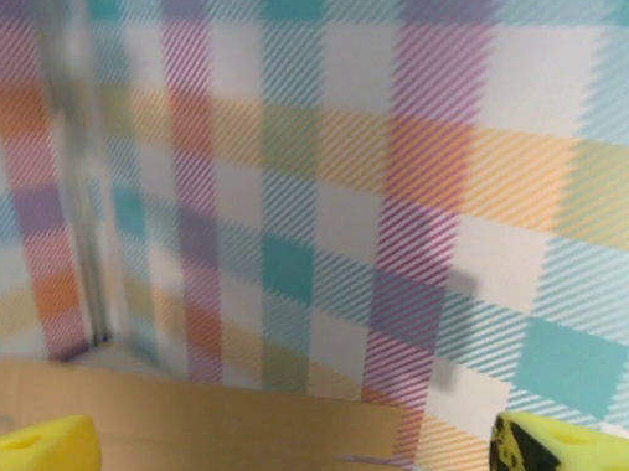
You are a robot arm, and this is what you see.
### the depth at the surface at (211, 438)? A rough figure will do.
29 centimetres

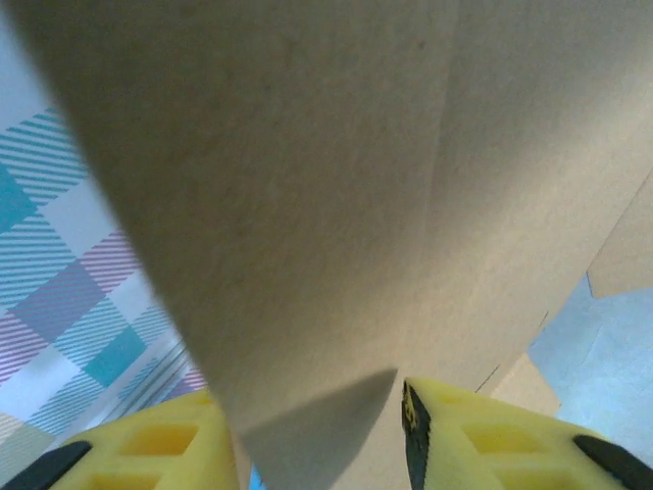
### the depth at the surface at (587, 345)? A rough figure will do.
44 centimetres

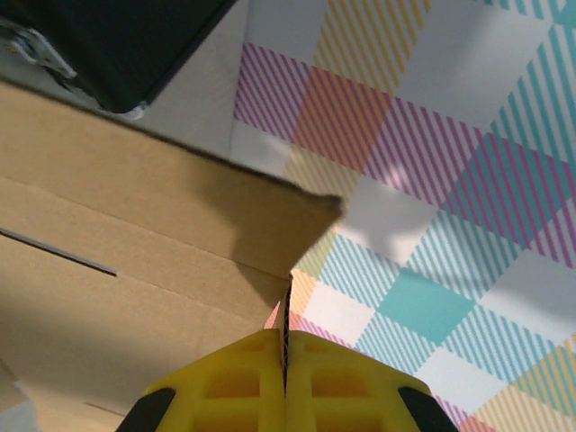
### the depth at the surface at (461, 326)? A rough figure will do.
42 centimetres

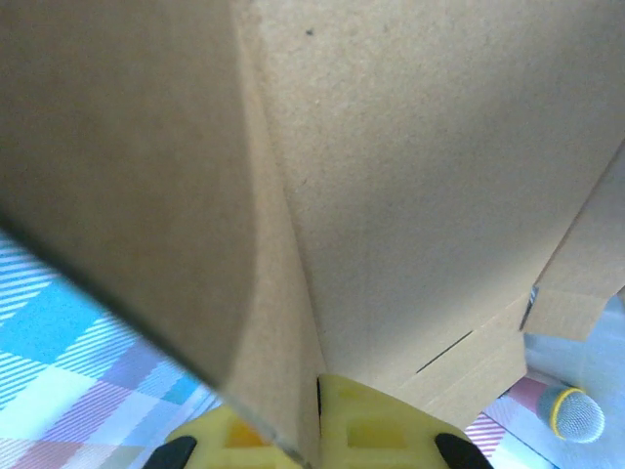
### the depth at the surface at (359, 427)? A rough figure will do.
7 centimetres

